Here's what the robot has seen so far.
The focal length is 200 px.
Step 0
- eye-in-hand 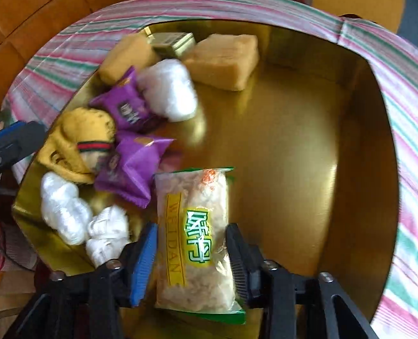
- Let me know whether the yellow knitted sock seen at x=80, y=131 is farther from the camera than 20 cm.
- No
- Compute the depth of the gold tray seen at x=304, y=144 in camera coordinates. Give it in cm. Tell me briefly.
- Roughly 16.0 cm from the viewpoint.
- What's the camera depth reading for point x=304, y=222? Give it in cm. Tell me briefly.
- Close to 13.4 cm.
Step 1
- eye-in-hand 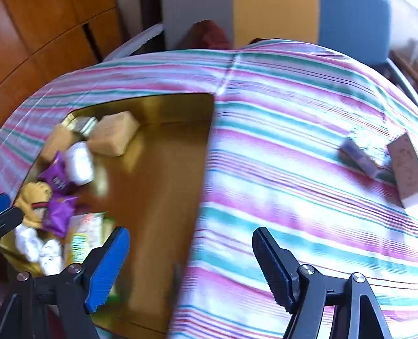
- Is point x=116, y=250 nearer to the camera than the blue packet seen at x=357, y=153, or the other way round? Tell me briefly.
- Closer: point x=116, y=250
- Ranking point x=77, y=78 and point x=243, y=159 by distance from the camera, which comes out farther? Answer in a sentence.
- Point x=77, y=78 is the more distant one.
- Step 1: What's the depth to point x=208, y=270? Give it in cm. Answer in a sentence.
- Its depth is about 17.1 cm.
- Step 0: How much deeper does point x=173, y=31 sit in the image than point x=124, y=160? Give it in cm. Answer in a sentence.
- It's 7.3 cm deeper.
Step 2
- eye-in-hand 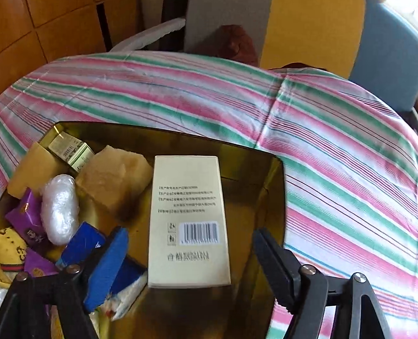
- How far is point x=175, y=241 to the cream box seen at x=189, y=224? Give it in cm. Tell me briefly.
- Close to 1.4 cm.
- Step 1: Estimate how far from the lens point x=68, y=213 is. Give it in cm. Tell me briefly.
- Roughly 20.2 cm from the viewpoint.
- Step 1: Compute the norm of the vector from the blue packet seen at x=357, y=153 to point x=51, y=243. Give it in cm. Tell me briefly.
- Close to 43.2 cm.
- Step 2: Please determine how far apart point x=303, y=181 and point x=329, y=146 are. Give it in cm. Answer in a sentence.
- It's about 9.4 cm.
